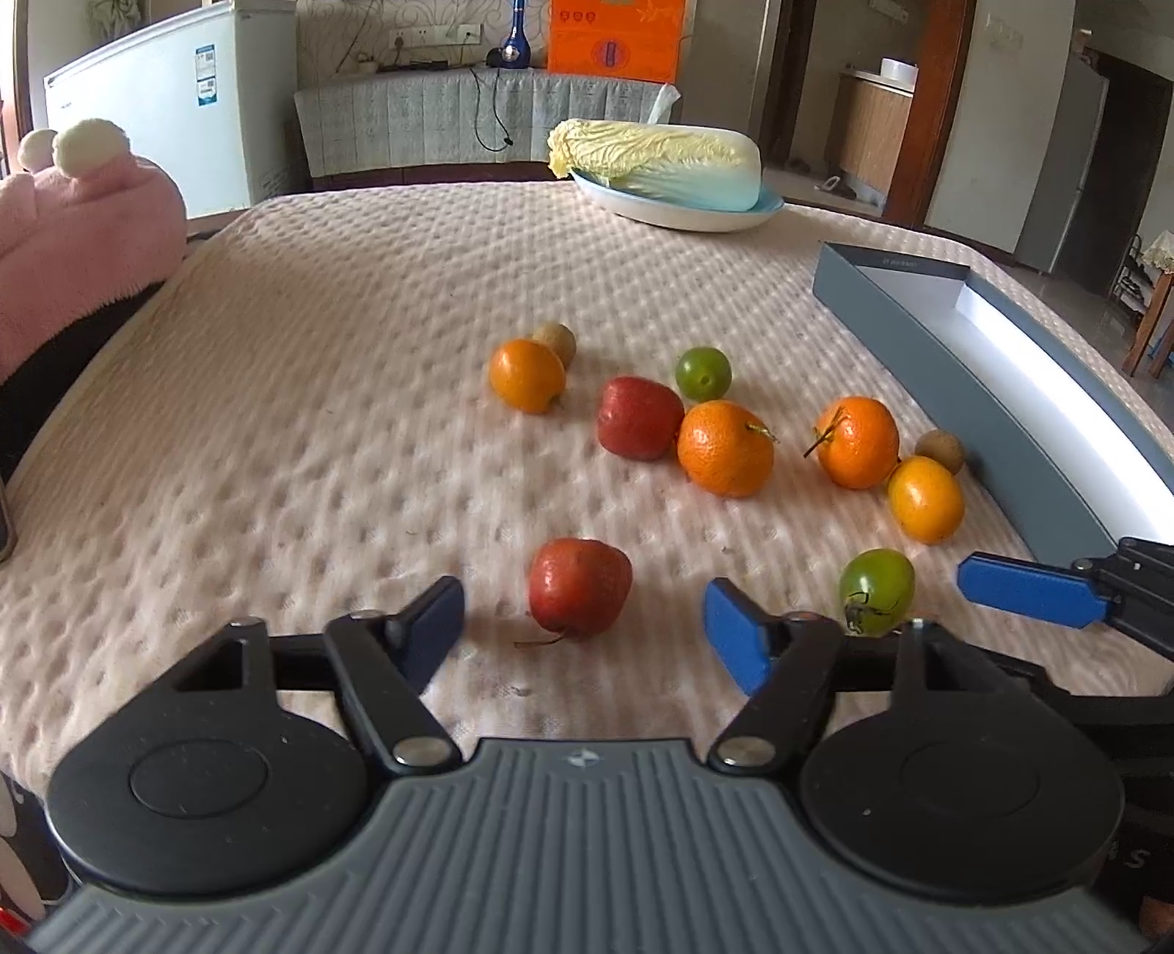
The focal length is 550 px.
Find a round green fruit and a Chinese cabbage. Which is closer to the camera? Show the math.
Round green fruit: at (704, 372), depth ≈ 24.4 cm
Chinese cabbage: at (660, 161), depth ≈ 42.7 cm
Compare the depths: 24.4 < 42.7
Answer: round green fruit
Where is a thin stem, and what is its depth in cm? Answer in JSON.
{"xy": [559, 638], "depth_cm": 16.2}
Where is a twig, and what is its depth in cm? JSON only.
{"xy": [825, 434], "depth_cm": 21.4}
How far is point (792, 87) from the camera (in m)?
2.695
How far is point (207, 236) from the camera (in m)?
0.401
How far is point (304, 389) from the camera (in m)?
0.240
